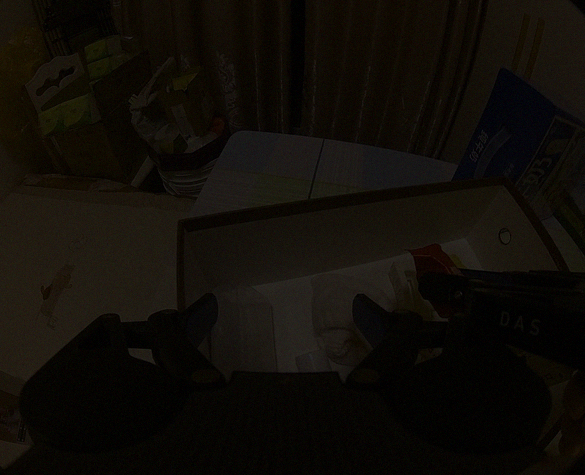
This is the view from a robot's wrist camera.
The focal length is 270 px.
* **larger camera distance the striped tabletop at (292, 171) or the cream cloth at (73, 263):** the cream cloth
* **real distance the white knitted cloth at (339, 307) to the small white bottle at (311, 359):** 2.0 inches
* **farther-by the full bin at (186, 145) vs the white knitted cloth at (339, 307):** 23.7 inches
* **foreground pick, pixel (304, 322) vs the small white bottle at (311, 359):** the small white bottle at (311, 359)
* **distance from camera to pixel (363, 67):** 41.8 inches
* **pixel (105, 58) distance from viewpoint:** 29.2 inches
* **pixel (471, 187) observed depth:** 9.0 inches
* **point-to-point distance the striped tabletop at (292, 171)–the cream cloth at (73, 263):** 26.5 inches
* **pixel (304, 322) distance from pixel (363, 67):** 48.1 inches
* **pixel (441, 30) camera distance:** 30.2 inches
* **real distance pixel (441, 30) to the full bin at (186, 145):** 44.4 inches
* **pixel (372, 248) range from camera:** 10.7 inches
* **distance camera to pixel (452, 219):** 10.6 inches
